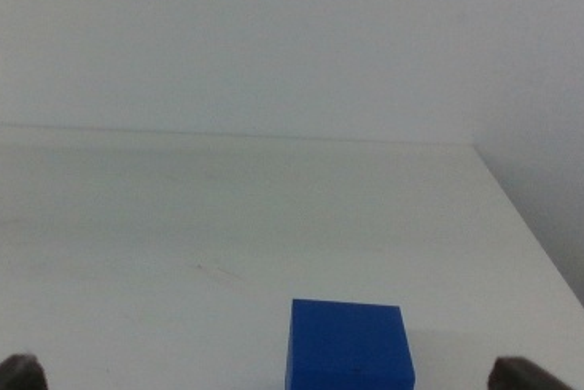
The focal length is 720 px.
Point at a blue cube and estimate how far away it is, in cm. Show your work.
Location: (350, 376)
Endpoints: (287, 376), (412, 386)
Span in pixels = √((412 − 287)² + (386 − 376)²) = 125 px
Physical span ≈ 4.9 cm
Depth = focal length × physical span ÷ span in pixels = 720 × 4.9 ÷ 125 = 28.2 cm
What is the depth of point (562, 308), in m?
0.42
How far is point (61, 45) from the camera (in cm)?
61.7
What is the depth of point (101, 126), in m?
0.65
